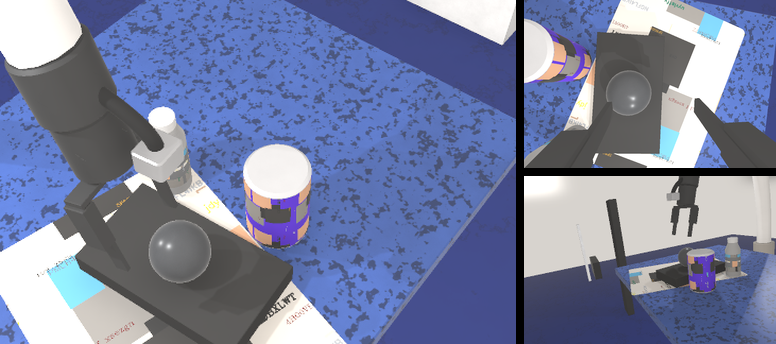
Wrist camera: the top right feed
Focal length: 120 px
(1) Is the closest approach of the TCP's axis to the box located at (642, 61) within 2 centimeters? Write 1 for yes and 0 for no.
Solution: 0
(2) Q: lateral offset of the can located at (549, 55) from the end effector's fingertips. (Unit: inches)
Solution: left by 4.6 inches
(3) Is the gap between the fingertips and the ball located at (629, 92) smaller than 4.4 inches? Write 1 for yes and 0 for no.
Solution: 1
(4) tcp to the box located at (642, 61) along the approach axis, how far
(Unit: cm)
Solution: approx. 11.6 centimeters
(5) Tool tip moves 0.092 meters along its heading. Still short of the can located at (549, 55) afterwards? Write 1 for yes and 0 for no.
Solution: 0
